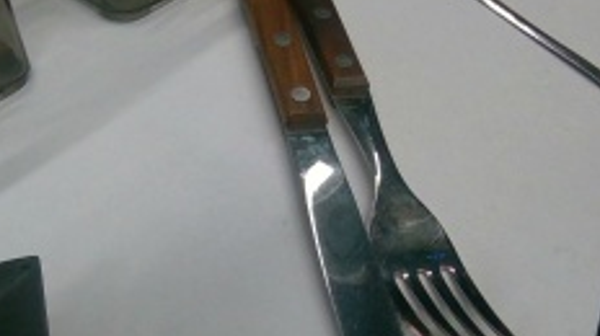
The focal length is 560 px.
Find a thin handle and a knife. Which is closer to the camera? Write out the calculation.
Thin handle: at (270, 16), depth ≈ 19.5 cm
Knife: at (371, 329), depth ≈ 13.4 cm
Compare the depths: 13.4 < 19.5
Closer to the camera: knife
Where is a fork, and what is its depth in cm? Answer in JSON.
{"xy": [446, 311], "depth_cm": 13.9}
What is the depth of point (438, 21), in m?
0.219
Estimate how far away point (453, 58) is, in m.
0.206
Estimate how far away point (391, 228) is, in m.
0.153
